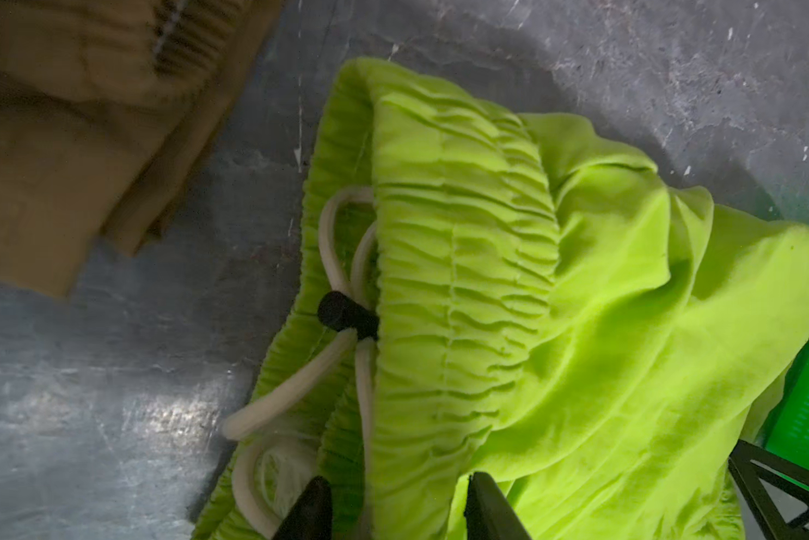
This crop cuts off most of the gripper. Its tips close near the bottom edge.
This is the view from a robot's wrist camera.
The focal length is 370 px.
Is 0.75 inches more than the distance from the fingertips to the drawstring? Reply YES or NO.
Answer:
NO.
